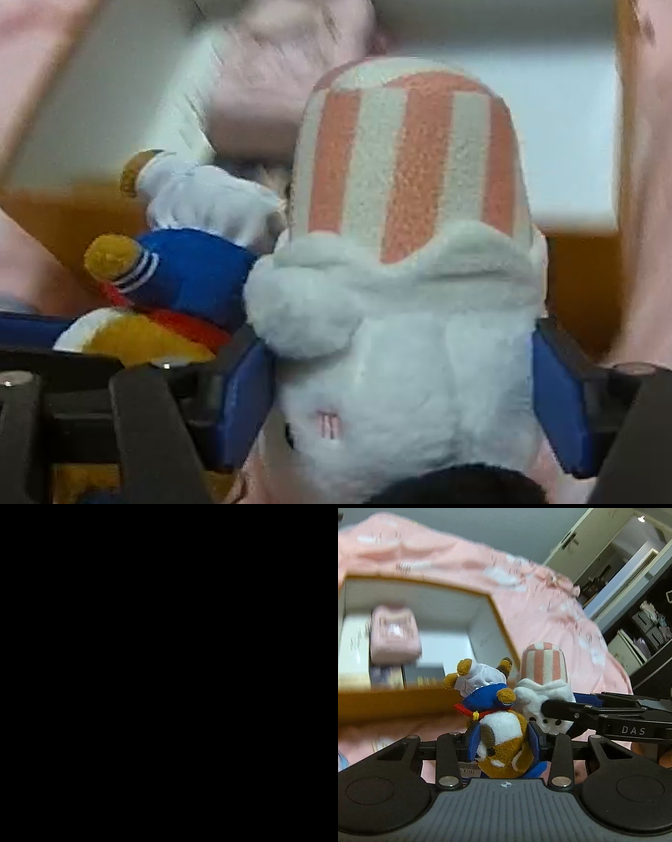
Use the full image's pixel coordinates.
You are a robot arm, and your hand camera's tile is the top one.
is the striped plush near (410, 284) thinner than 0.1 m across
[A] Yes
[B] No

A

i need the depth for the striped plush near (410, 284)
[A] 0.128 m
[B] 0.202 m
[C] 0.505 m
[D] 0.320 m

A

